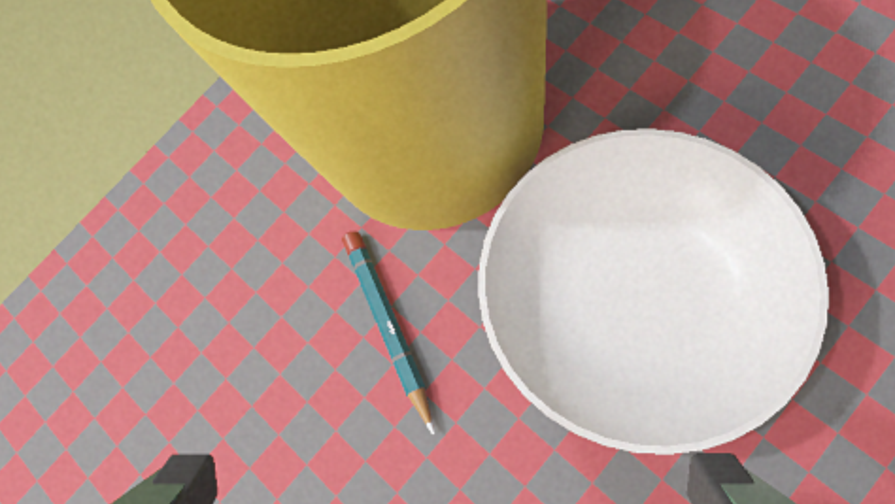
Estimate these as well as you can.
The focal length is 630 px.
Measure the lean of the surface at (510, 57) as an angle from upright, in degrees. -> 2°
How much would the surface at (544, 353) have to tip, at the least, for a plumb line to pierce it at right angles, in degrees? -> 40°
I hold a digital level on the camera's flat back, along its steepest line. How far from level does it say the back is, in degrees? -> 20°
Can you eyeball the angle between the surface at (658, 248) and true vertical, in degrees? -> 90°
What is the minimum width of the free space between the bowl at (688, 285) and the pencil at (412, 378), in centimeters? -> 4.8 cm
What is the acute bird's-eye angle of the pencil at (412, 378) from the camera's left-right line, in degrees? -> 66°
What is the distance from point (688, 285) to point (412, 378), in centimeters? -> 13.9 cm
